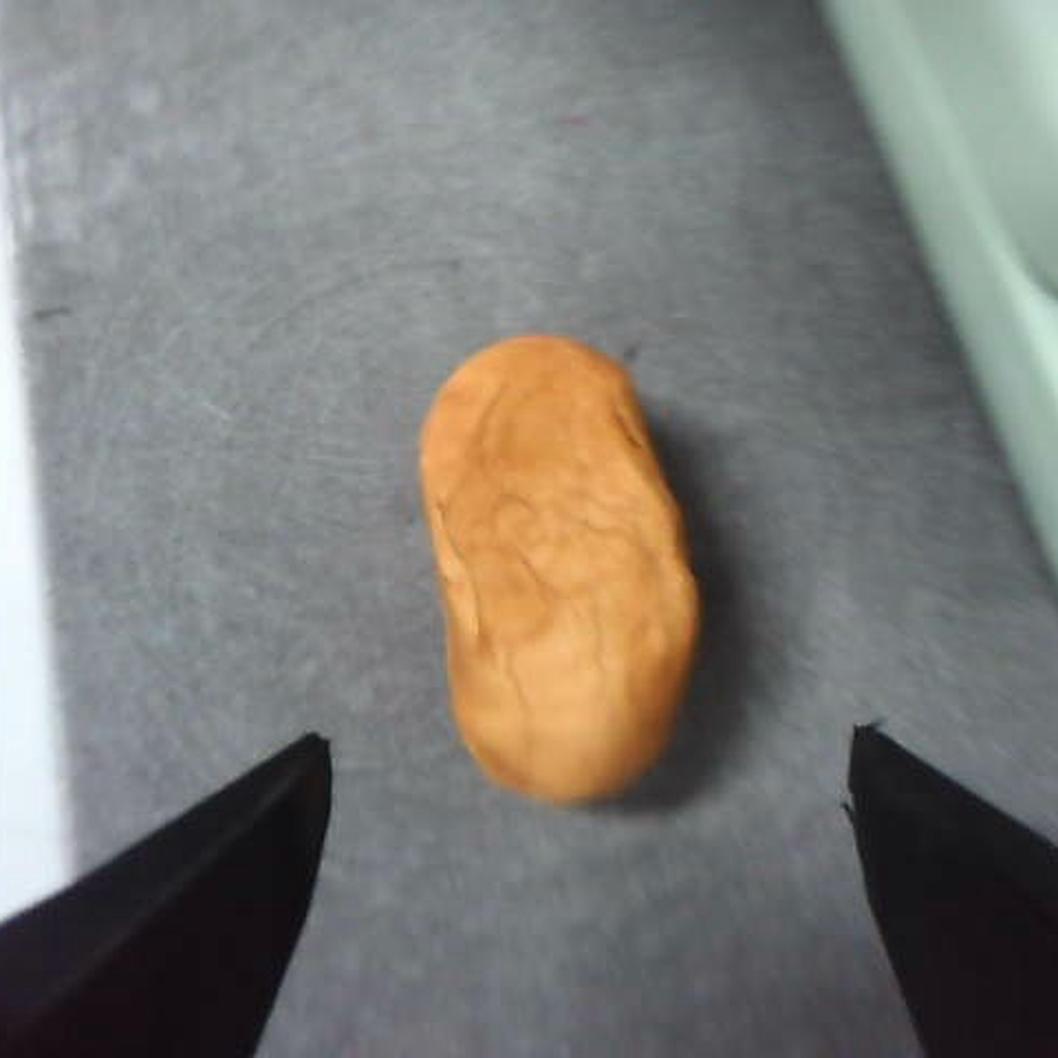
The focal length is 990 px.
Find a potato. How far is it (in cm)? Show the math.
Pixel: (556, 560)
Opposite edges: (531, 336), (596, 799)
Size in pixels = sqrt((596 - 531)**2 + (799 - 336)**2) = 468 px
True size ~ 9.0 cm
Depth = focal length * true size / size in pixels = 990 * 9.0 / 468 = 19.0 cm
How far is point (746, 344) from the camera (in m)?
0.240
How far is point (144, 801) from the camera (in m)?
0.213
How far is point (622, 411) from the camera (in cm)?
19.3
